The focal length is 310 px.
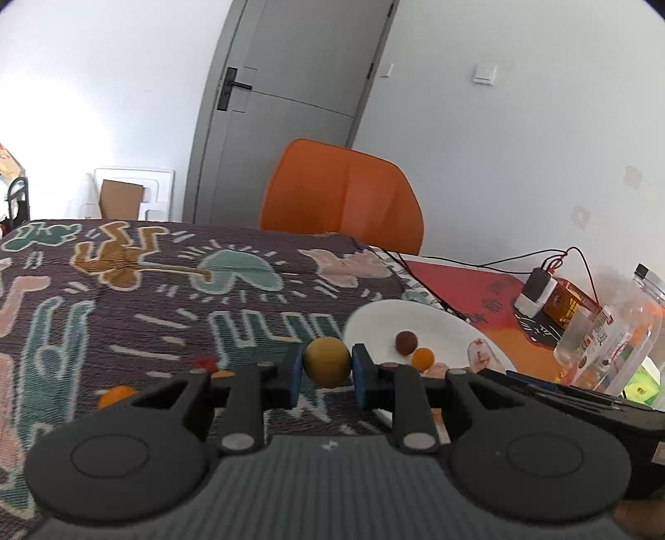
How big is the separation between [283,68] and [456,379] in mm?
1709

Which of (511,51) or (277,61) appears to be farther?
(277,61)

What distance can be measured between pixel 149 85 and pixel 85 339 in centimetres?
151.7

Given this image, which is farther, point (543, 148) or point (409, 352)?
point (543, 148)

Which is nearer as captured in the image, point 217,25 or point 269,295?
point 269,295

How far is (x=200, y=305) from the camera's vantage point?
30.3cm

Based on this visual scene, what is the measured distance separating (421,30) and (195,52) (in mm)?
1135

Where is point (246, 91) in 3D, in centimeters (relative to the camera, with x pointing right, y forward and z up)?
(-42.5, 133.8, 95.8)

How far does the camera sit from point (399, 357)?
0.317 meters

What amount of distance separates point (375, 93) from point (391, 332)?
5.357 feet

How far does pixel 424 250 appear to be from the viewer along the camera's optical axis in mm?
1212

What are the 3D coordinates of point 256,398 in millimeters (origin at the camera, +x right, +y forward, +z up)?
(-20, 79, -33)

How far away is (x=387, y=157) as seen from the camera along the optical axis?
1432mm

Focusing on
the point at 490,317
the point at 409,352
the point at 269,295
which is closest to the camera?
the point at 409,352

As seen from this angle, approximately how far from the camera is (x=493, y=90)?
0.847 metres

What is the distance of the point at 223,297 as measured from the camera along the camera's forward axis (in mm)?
330

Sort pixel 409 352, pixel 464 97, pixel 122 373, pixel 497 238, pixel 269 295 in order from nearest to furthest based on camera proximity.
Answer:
pixel 122 373, pixel 409 352, pixel 269 295, pixel 497 238, pixel 464 97

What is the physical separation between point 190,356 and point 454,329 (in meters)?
0.292

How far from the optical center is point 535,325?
53.9 cm

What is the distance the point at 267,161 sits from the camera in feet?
5.242

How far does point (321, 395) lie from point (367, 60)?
1.834 metres

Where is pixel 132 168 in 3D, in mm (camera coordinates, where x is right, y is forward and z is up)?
(-1025, 1304, 574)

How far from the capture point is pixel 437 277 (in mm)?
587
